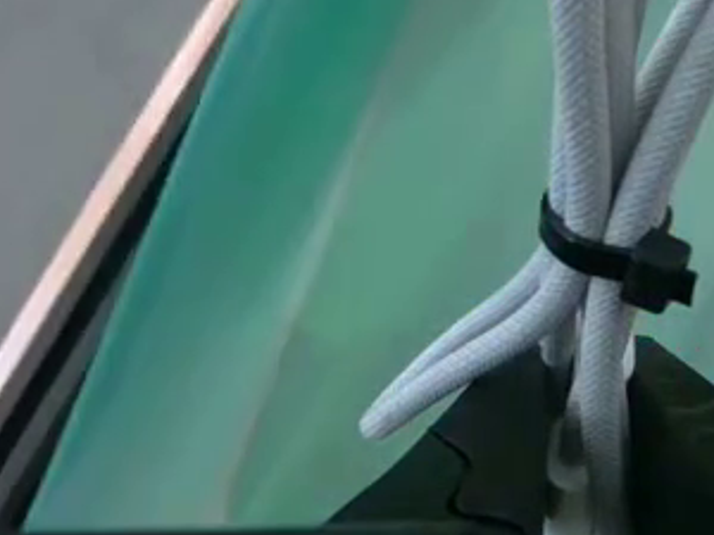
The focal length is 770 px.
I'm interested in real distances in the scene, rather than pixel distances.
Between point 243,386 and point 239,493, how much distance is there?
0.03 metres

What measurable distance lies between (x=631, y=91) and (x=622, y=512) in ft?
0.16

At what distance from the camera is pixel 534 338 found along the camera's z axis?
0.09 meters

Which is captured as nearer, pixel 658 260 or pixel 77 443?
pixel 658 260

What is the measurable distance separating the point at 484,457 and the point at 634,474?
0.03m

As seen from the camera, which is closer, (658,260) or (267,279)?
(658,260)

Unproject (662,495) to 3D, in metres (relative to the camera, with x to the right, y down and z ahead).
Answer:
(0.032, 0.024, 0.078)

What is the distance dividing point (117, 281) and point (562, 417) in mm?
162

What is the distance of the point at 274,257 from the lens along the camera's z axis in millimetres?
219

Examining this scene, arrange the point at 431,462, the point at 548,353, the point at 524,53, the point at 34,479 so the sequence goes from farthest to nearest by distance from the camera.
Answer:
1. the point at 34,479
2. the point at 524,53
3. the point at 548,353
4. the point at 431,462

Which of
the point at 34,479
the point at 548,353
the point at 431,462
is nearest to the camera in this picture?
the point at 431,462

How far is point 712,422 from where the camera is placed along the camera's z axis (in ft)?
0.24

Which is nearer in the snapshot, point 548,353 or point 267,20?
point 548,353

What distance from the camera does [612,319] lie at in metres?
0.08

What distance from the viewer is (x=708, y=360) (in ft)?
0.59

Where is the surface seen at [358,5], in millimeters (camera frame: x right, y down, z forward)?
(1, -72, 214)

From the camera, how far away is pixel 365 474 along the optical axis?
0.21m

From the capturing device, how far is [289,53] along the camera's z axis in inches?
8.46

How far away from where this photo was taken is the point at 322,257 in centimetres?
21.5

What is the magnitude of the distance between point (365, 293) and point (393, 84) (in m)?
0.06

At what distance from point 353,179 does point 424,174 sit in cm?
2.0

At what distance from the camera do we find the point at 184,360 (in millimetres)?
225

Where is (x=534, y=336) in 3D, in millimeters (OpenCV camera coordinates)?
(20, 8, 85)
